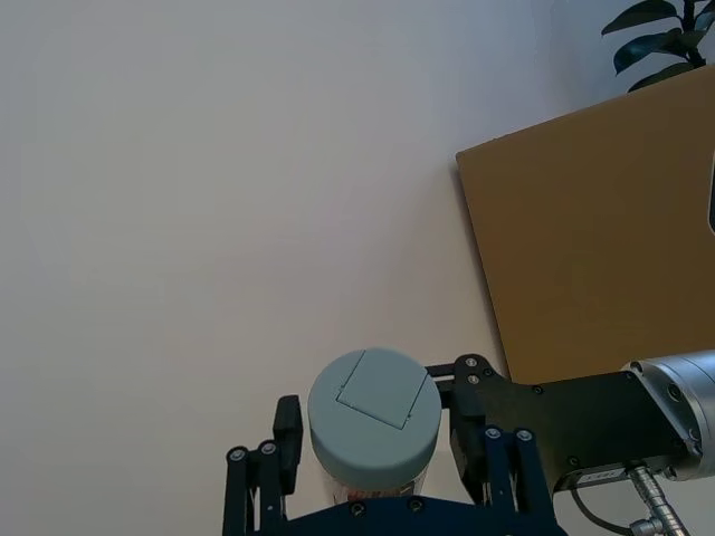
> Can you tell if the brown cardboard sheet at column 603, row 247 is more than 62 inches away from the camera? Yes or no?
No.
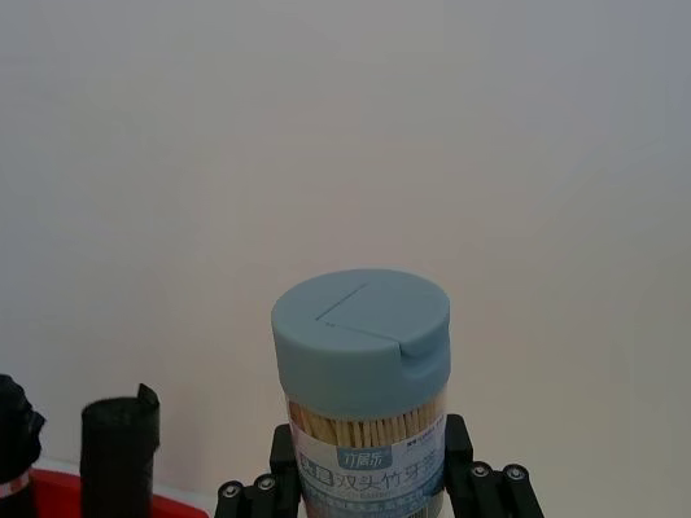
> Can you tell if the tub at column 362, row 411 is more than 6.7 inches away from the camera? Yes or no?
No.
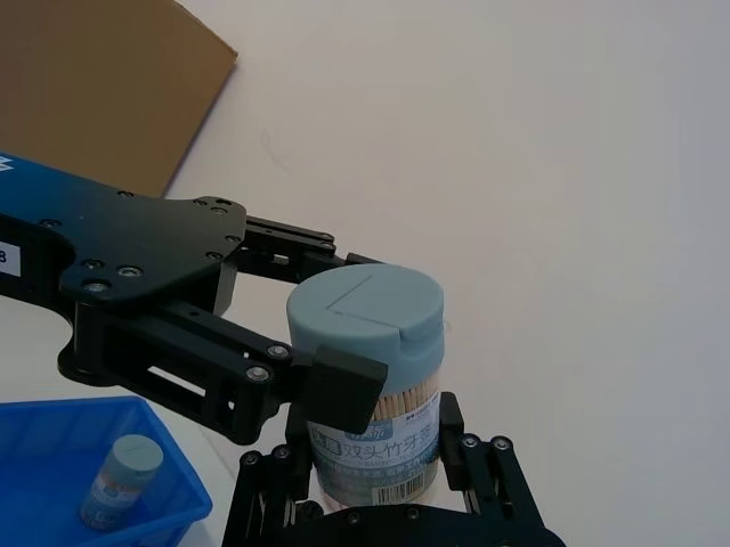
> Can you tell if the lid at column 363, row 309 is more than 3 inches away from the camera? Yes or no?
Yes.
